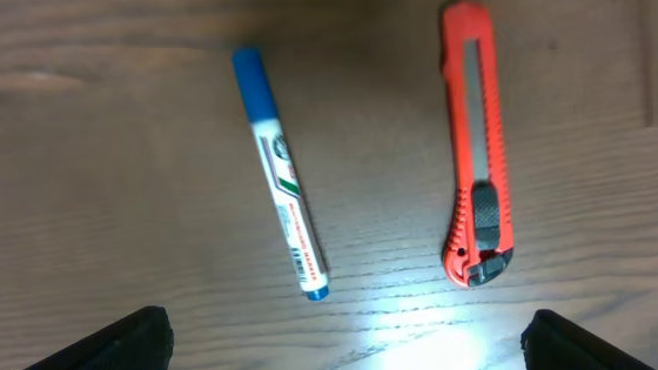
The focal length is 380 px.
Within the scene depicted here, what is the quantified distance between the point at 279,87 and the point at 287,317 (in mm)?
132

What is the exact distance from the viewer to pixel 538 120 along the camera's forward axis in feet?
0.648

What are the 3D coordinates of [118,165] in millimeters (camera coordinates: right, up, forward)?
(-120, 11, 222)

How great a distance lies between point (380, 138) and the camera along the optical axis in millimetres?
206

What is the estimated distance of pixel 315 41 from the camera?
8.02 inches

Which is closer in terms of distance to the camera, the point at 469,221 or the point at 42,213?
the point at 469,221

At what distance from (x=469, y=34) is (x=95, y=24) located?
200mm

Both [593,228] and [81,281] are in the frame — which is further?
[81,281]

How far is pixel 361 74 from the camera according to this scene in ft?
0.667

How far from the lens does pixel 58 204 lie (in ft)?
0.748

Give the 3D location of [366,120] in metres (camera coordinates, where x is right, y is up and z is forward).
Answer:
(0.020, 0.035, 0.206)

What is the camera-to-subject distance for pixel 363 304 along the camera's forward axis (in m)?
0.218

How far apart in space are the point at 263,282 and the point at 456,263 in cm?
10.9

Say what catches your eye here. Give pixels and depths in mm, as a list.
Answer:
- blue marker [280, 195]: 200 mm

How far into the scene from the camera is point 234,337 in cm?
22.8

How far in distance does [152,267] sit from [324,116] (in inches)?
5.29

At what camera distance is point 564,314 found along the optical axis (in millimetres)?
208
